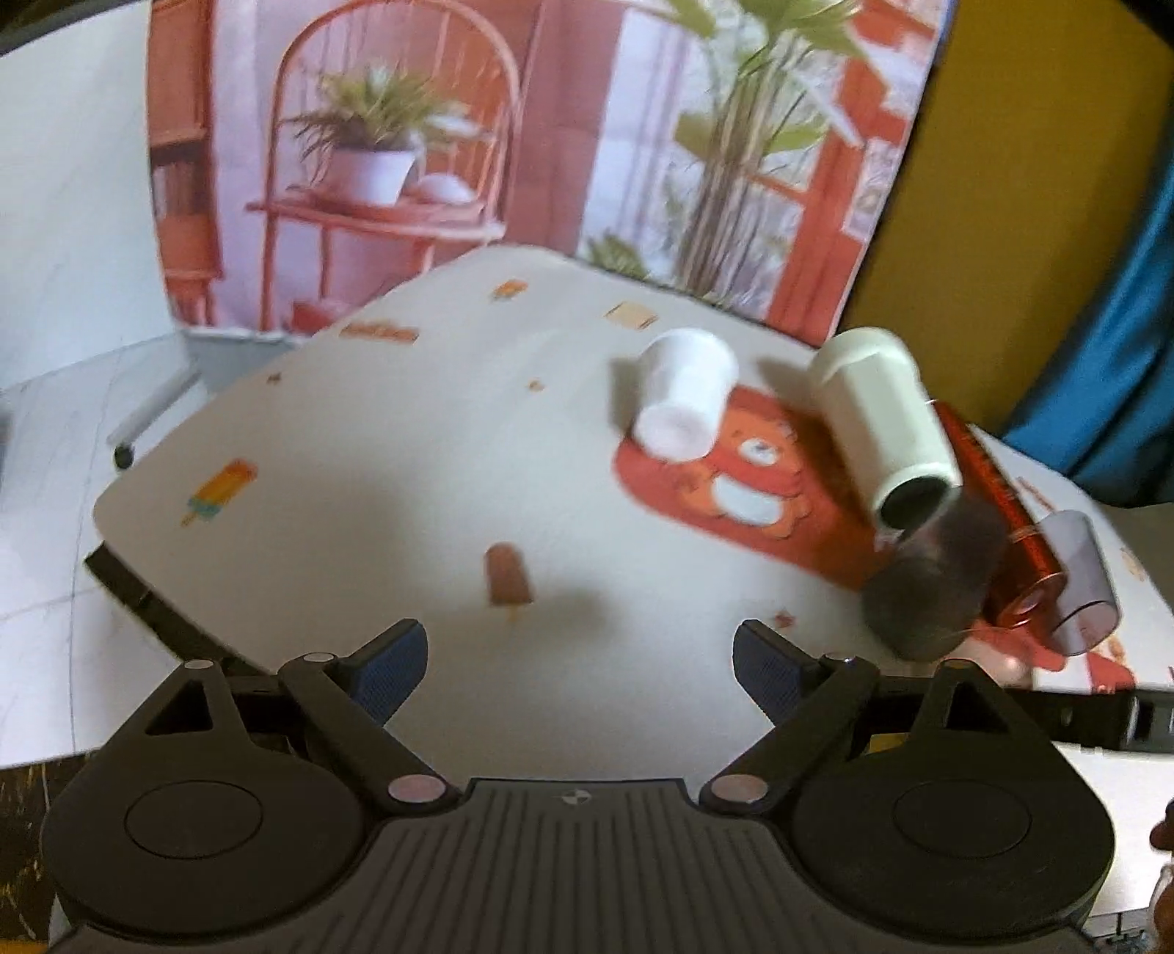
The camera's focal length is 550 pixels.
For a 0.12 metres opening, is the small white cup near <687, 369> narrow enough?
Yes.
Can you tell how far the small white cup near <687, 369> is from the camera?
31.8 centimetres.
